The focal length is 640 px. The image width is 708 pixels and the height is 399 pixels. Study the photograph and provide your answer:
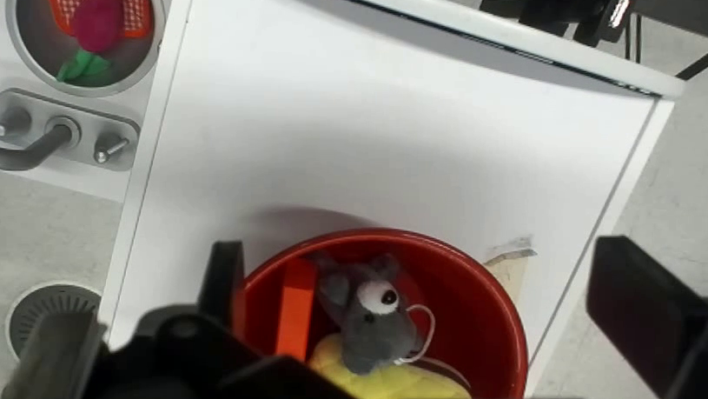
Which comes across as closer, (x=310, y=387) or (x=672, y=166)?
(x=310, y=387)

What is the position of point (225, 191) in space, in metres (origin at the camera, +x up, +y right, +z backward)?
(0.004, -0.068, -0.331)

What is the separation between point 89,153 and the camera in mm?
677

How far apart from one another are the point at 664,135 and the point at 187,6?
1.17 meters

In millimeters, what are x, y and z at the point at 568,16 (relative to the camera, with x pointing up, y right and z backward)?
(127, 148, -454)

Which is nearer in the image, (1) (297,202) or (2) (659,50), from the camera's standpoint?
(1) (297,202)

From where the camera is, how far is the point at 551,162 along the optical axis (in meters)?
0.35

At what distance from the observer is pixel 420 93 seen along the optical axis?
326 mm

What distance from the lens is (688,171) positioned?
4.230ft

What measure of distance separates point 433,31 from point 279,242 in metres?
0.14

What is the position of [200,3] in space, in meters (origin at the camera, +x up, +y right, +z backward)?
(0.094, -0.073, -0.299)

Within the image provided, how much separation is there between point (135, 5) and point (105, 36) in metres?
0.05

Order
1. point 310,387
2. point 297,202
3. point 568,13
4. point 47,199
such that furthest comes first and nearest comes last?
point 47,199
point 568,13
point 297,202
point 310,387

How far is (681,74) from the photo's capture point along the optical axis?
1.23 m

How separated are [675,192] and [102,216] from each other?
110.8 centimetres

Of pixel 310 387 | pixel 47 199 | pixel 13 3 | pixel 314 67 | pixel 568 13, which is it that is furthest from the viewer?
pixel 47 199

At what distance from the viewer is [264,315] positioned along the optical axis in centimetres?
31.9

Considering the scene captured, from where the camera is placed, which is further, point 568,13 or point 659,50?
point 659,50

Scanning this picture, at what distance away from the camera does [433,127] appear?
334mm

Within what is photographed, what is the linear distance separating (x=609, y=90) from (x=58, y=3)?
55.9 cm

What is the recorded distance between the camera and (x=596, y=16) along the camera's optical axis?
0.41m

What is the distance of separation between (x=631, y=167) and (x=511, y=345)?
0.12m

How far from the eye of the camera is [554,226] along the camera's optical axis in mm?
359
